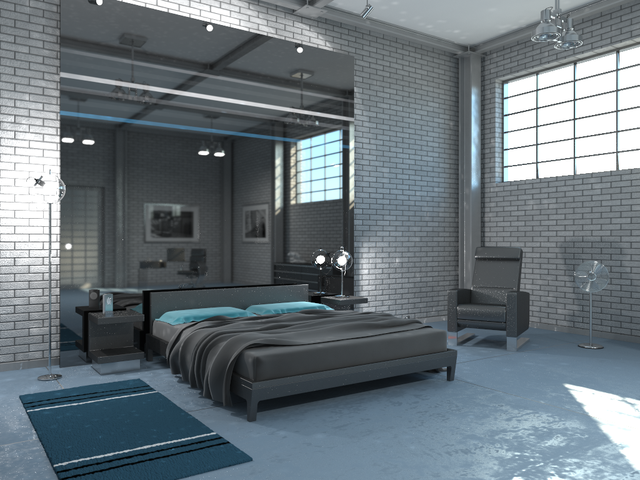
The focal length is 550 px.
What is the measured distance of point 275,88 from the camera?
636 cm

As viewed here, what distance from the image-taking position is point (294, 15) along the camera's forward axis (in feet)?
21.9

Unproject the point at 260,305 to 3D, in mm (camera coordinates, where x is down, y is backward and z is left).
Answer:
(692, -5813, 626)

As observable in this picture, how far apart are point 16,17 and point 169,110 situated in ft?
5.03

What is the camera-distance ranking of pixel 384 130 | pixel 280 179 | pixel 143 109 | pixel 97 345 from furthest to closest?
pixel 384 130 > pixel 280 179 > pixel 143 109 > pixel 97 345

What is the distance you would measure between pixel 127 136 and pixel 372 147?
3241 millimetres

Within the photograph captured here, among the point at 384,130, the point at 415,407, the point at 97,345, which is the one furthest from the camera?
the point at 384,130

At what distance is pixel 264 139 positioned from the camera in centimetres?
627

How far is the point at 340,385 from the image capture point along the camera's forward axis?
396 cm

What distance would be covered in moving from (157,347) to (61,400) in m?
1.18

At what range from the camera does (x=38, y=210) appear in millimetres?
5121

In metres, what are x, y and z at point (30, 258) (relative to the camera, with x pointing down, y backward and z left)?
(0.17, -5.09, 2.65)

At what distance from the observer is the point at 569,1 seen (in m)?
6.55

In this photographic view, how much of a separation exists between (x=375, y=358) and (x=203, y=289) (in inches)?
94.0

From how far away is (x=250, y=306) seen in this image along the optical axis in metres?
5.90

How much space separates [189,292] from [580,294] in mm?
4763

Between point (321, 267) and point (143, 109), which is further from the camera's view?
point (321, 267)

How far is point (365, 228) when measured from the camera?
7.29 m

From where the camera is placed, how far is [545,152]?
7.54 meters

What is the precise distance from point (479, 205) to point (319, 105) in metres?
2.92

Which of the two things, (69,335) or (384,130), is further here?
(384,130)

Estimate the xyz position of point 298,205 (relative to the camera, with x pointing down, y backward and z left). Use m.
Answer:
(-0.41, -6.53, 0.25)

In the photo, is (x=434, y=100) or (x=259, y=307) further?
(x=434, y=100)
